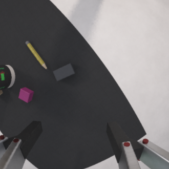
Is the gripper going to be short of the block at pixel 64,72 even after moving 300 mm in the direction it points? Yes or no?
No
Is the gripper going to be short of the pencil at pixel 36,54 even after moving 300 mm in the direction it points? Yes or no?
No
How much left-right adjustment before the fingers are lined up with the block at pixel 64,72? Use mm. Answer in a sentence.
The lateral offset of the block at pixel 64,72 from the gripper fingertips is 28 mm left.
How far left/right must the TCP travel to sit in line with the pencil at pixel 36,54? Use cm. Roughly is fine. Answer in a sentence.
The horizontal offset in the image from the tool tip to the pencil at pixel 36,54 is 10 cm left.
